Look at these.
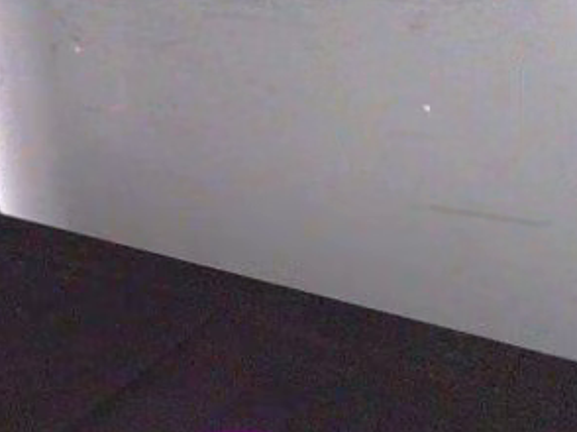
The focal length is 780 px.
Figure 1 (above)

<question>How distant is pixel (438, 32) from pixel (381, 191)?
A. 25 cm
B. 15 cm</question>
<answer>B</answer>
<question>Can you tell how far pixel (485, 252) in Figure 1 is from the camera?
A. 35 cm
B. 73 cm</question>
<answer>B</answer>
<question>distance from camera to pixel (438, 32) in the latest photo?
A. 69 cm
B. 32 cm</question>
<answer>A</answer>
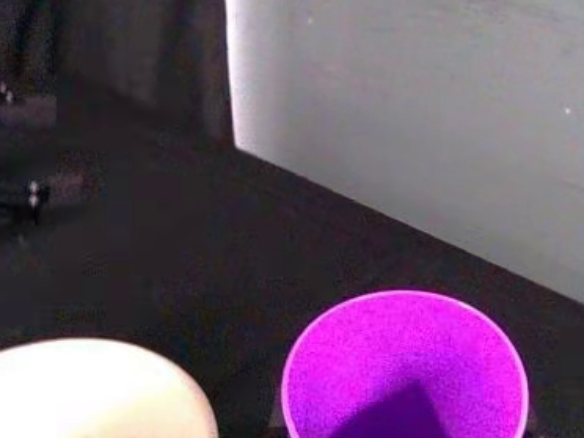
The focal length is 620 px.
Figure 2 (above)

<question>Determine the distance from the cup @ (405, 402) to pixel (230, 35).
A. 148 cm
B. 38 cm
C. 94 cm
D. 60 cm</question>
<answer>C</answer>
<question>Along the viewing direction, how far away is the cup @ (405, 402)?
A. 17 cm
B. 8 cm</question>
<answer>A</answer>
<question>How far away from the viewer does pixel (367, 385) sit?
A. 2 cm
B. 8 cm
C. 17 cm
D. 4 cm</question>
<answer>C</answer>
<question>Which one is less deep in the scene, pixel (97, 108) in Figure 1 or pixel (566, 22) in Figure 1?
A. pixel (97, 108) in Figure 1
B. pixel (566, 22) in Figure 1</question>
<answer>B</answer>
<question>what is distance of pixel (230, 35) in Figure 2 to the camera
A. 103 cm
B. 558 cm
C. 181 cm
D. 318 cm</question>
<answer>A</answer>
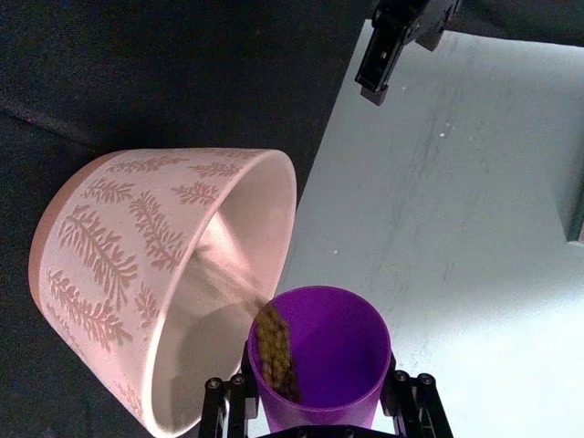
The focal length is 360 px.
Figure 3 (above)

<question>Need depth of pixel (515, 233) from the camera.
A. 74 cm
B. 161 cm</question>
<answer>A</answer>
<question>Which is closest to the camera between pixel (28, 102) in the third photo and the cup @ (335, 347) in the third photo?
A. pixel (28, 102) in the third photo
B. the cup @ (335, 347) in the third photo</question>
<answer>A</answer>
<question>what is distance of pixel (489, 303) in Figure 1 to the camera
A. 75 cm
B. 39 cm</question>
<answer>A</answer>
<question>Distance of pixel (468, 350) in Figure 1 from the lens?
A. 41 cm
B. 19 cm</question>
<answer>A</answer>
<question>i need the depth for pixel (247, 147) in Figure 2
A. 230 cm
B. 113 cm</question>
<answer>B</answer>
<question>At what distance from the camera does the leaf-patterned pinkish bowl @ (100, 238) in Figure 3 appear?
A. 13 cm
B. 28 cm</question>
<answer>A</answer>
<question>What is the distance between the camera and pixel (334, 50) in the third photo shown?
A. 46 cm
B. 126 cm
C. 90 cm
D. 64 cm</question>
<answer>A</answer>
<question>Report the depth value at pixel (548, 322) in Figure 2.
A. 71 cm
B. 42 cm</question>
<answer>B</answer>
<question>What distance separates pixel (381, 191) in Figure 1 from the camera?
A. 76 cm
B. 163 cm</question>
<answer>A</answer>
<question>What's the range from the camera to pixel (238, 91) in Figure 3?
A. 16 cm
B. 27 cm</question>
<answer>B</answer>
